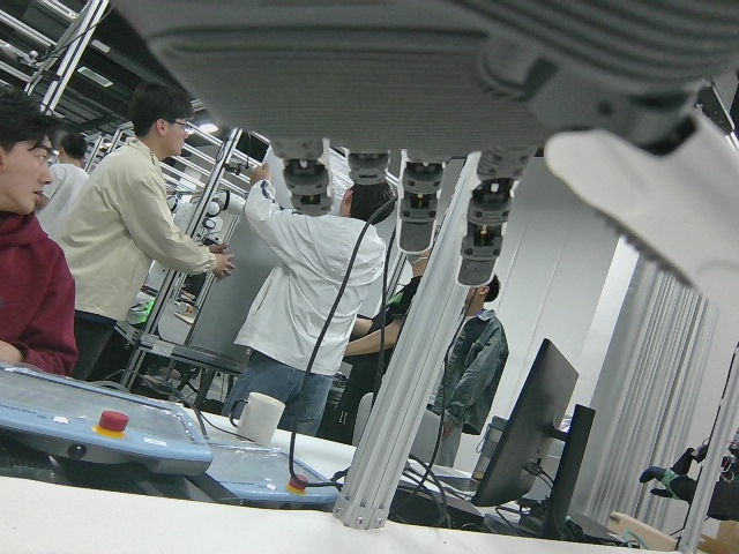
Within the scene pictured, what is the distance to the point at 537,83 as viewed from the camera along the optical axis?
0.084 m

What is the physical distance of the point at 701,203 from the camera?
0.297 feet

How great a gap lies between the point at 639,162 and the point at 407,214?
6.00 inches

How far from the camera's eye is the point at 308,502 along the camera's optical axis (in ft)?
2.359

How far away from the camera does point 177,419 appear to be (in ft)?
2.412

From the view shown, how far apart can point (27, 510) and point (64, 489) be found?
0.052 metres

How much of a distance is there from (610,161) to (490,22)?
3.2 centimetres

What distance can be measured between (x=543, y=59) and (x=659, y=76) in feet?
0.053

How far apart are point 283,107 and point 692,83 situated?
68mm

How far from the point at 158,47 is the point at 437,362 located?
0.610 metres

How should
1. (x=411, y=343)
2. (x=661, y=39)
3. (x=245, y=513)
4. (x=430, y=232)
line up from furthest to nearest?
(x=411, y=343) → (x=245, y=513) → (x=430, y=232) → (x=661, y=39)

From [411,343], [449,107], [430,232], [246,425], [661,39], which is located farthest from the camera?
[246,425]

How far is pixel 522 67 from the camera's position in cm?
8.3

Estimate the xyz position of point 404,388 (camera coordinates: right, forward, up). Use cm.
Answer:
(4.1, 66.0, -14.1)

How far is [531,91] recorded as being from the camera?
85 millimetres

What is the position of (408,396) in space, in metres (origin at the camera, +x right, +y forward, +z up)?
(0.045, 0.660, -0.151)

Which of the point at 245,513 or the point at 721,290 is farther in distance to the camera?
the point at 245,513

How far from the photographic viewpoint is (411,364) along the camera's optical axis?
66.3 centimetres

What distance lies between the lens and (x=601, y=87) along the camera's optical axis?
0.079 metres

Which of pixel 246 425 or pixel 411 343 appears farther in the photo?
pixel 246 425

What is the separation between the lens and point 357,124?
10.5cm

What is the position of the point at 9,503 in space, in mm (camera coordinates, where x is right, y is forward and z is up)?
(-260, 382, -165)
